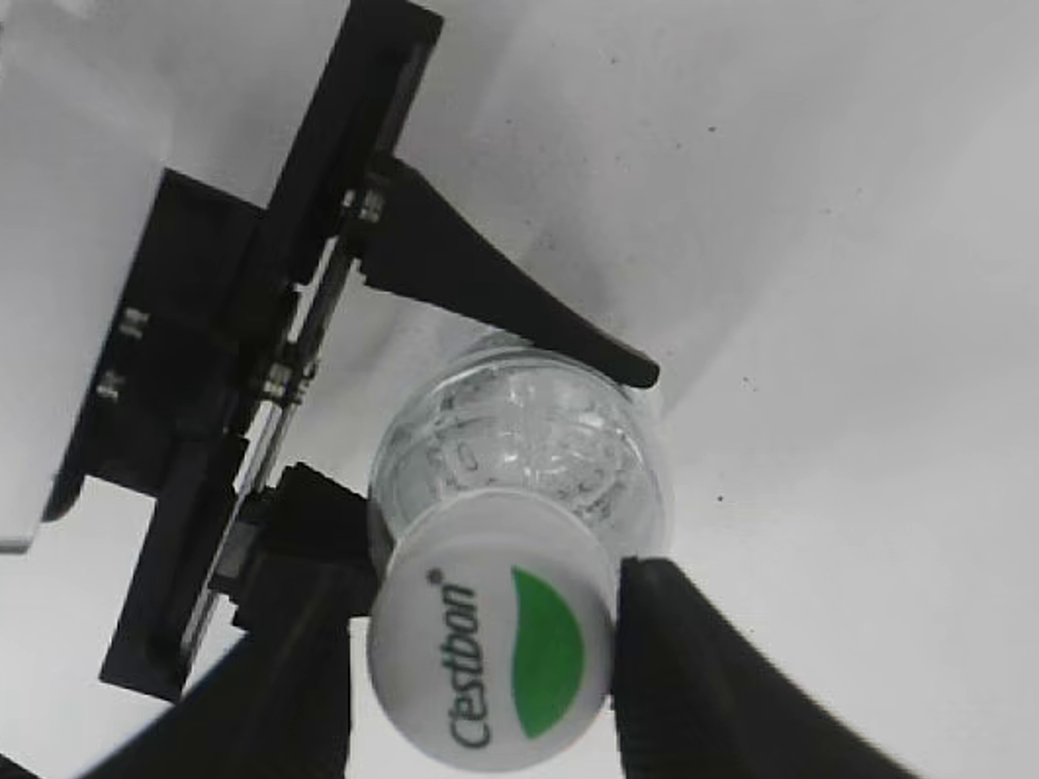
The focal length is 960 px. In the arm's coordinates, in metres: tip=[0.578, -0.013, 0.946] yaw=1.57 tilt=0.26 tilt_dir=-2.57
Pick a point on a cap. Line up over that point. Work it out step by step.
Cap: pixel (494, 658)
Where the gripper would land: (484, 635)
Gap right in the image: about 0.002 m
Gap up in the image: about 0.001 m
Image right, in the arm's axes = (cos(yaw), sin(yaw)) = (cos(1.57), sin(1.57)) = (0.001, 1.000)
Image up, in the arm's axes = (-sin(yaw), cos(yaw)) = (-1.000, 0.001)
Move = gap right * image right + gap up * image up = 0.002 * (0.001, 1.000) + 0.001 * (-1.000, 0.001) = (-0.001, 0.002) m
New position = tip + move = (0.578, -0.013) + (-0.001, 0.002) = (0.577, -0.011) m
Distance to move = sqrt((-0.001)^2 + 0.002^2) = 0.002 m
Lined up before the move (within 0.02 m)? 0.002 < 0.02, so yes
